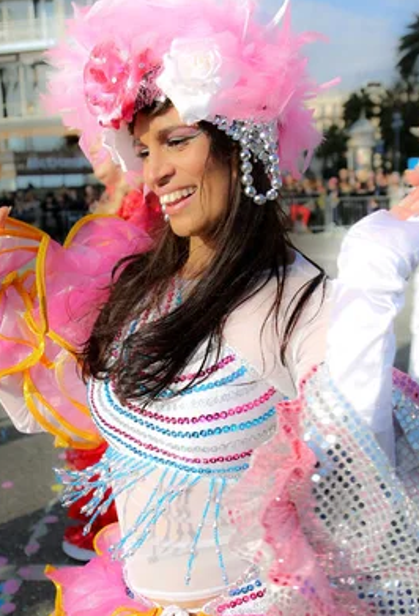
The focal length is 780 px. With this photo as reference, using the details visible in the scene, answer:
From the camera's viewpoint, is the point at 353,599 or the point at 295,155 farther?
the point at 295,155

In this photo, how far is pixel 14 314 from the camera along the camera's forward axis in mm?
1905

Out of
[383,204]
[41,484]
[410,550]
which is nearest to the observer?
[410,550]

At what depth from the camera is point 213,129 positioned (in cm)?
145

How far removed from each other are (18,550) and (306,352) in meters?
2.56

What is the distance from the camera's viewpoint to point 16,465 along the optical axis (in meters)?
4.48

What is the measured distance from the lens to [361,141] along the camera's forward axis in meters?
23.7

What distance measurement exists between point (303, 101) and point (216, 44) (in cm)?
26

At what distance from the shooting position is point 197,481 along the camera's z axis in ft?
4.49

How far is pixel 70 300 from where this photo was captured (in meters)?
1.83

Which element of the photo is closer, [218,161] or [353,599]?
[353,599]

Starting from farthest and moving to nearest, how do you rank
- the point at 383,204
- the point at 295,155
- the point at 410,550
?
1. the point at 383,204
2. the point at 295,155
3. the point at 410,550

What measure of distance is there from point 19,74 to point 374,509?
4292cm

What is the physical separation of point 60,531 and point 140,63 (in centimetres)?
265

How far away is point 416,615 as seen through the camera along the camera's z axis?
43.1 inches

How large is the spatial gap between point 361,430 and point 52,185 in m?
36.5

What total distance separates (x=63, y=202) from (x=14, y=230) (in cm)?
2089

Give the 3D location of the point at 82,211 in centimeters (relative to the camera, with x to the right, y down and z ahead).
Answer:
(-358, -270, 2222)

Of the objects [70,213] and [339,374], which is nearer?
[339,374]

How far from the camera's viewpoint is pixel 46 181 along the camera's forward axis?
36501mm

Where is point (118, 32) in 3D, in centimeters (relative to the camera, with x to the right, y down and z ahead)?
(-17, -51, 150)

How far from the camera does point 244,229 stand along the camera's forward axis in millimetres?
1466

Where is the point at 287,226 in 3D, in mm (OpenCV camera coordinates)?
(159, -166, 1598)
